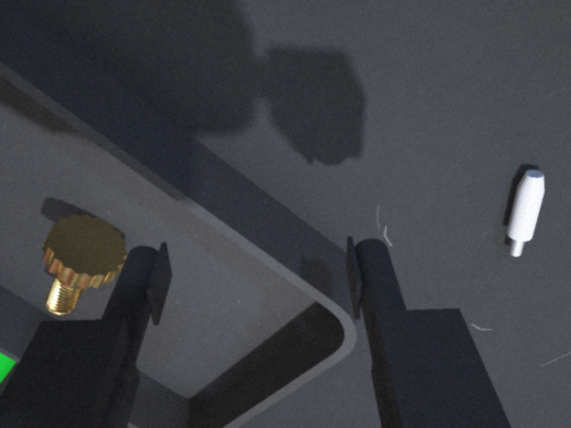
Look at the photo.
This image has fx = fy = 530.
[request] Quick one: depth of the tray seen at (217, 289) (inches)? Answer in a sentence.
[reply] The tray seen at (217, 289) sits 11.4 inches from the camera.
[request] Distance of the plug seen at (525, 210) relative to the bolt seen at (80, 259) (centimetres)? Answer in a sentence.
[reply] Measured in 3D, the distance from the bolt seen at (80, 259) to the plug seen at (525, 210) is 20.0 centimetres.
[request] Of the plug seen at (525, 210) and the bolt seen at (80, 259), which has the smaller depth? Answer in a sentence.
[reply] Looking at the plug seen at (525, 210) and the bolt seen at (80, 259), what sits nearer the lens is the plug.
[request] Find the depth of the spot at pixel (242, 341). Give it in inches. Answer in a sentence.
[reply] In this image, the depth of the spot at pixel (242, 341) is roughly 12.2 inches.
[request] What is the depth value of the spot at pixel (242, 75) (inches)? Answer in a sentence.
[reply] The spot at pixel (242, 75) sits 8.6 inches from the camera.
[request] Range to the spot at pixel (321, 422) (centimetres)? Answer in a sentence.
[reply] The estimated depth of the spot at pixel (321, 422) from the camera is 34.5 centimetres.
